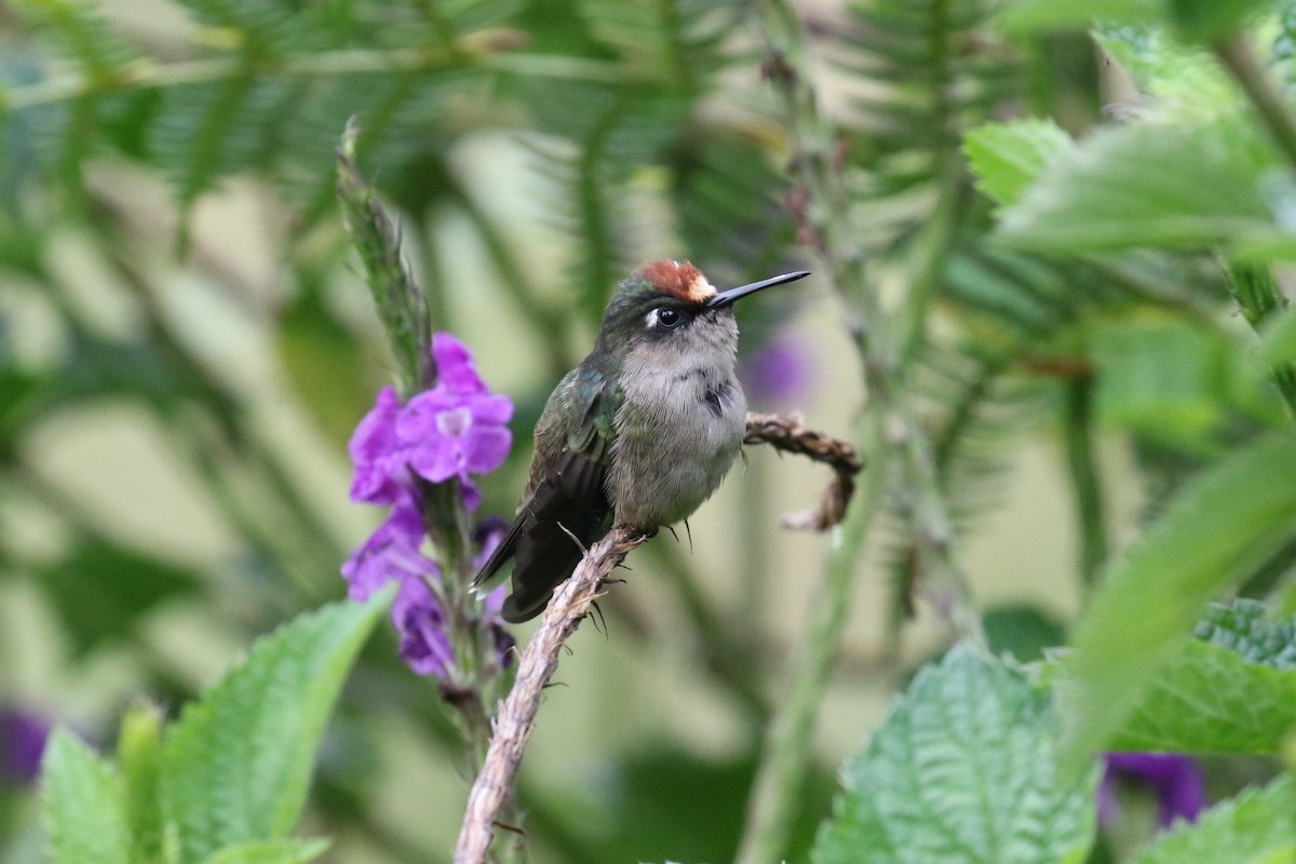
**Looking at this picture, how long is the purple flower near (389, 481) (inches)? Tell me briefly.**
Maybe 2.0 inches.

**I need the width of the hummingbird near (631, 429). [inches] Tell me briefly.**
Roughly 1.3 inches.

**Could a parallel gripper set to 2.3 inches close around the purple flower near (389, 481)?**
yes

